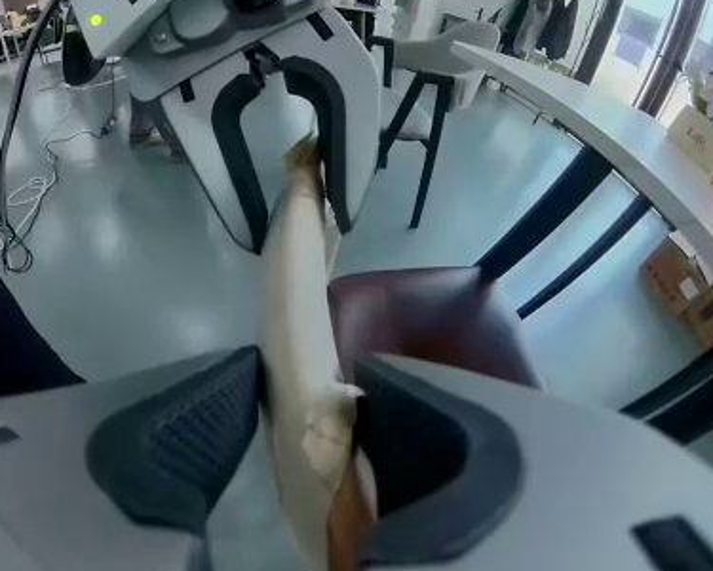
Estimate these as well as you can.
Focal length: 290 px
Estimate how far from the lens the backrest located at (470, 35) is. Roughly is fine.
Close to 30 inches.
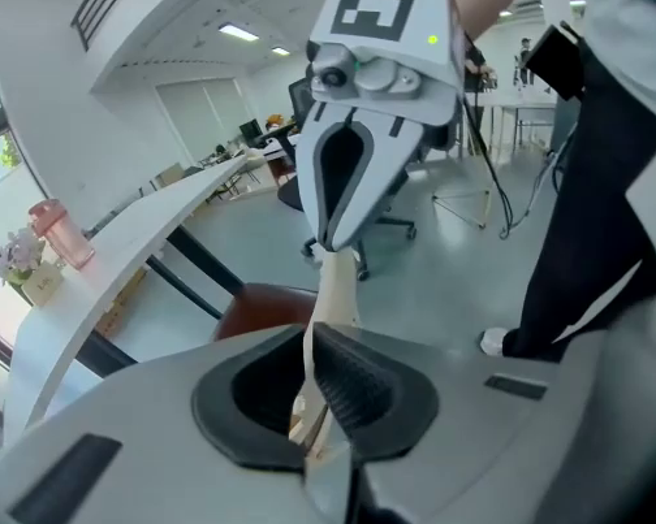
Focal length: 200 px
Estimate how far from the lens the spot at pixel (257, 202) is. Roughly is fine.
Close to 84 inches.
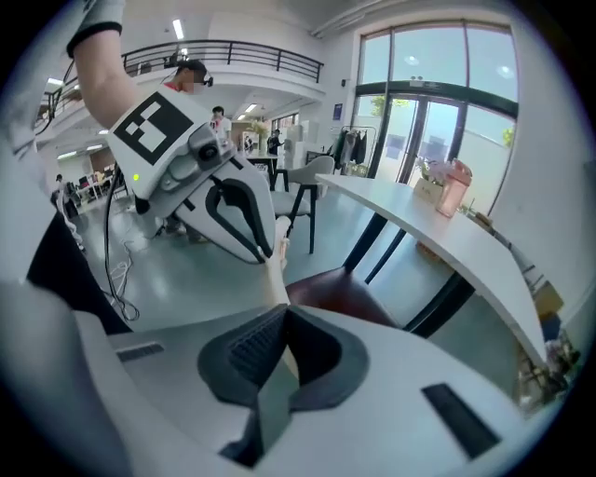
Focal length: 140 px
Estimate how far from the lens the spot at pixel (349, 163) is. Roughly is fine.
Close to 137 inches.
